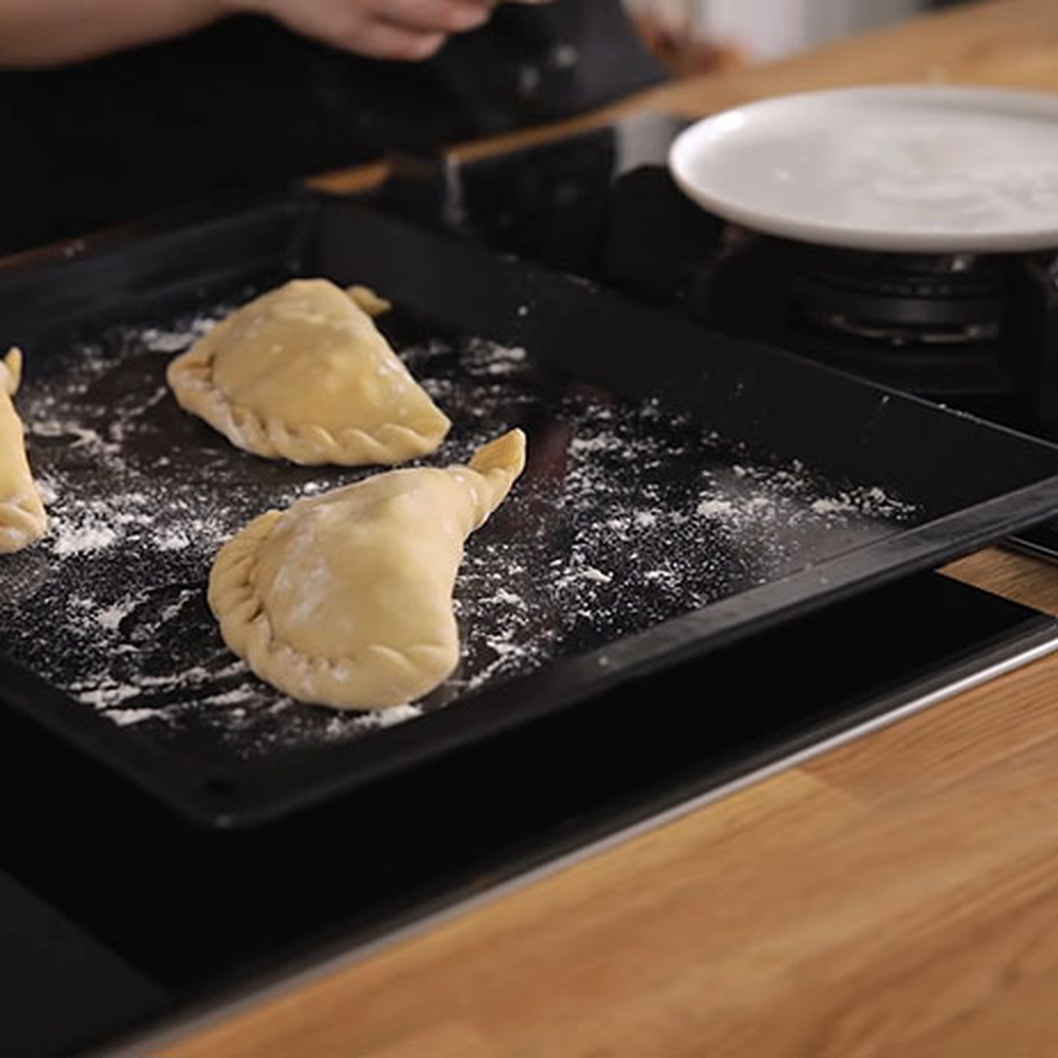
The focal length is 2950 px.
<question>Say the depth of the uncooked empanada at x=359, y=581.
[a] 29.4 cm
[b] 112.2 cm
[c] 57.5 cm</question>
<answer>[b]</answer>
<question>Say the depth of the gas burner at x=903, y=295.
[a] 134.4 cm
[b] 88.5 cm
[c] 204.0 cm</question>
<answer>[a]</answer>
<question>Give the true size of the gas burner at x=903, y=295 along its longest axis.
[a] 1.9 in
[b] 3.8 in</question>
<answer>[b]</answer>
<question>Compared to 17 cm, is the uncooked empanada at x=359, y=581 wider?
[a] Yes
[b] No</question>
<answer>[b]</answer>
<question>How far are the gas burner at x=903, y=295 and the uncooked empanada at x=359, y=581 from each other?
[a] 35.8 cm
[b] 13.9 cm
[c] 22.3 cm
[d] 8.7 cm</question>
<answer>[a]</answer>
